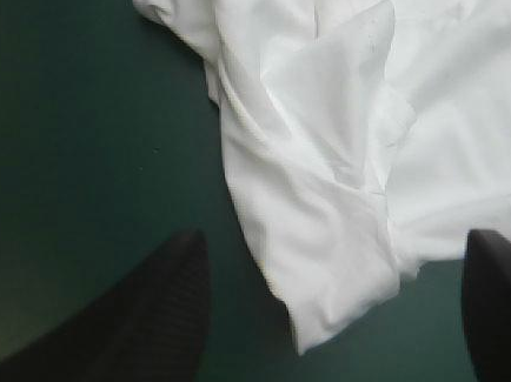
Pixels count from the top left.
### State the lateral offset of the white T-shirt at [449, 49] with respect to the gripper tips. Use centimeters.
right by 7.8 cm

### What is the projected distance from the fingertips to the white T-shirt at [449, 49] along the approach direction, in centimeters?
28.4 cm

